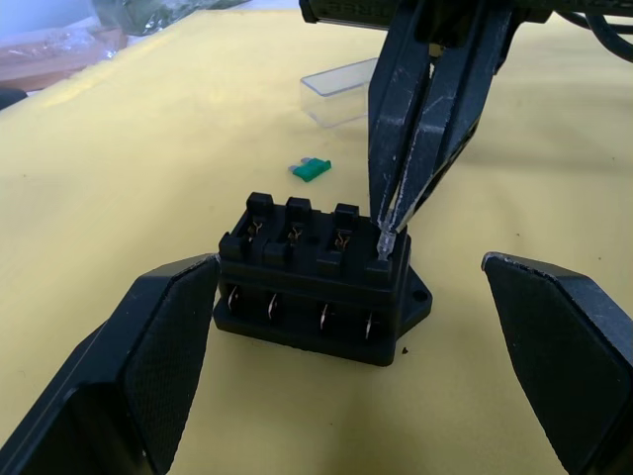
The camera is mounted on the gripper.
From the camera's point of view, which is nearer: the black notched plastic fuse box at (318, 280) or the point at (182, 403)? The point at (182, 403)
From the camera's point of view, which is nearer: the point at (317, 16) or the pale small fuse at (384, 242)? The pale small fuse at (384, 242)
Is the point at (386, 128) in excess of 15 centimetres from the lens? No
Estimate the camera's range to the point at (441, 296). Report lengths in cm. 14.9 centimetres
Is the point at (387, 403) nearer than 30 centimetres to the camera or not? Yes
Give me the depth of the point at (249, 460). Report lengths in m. 0.108 metres
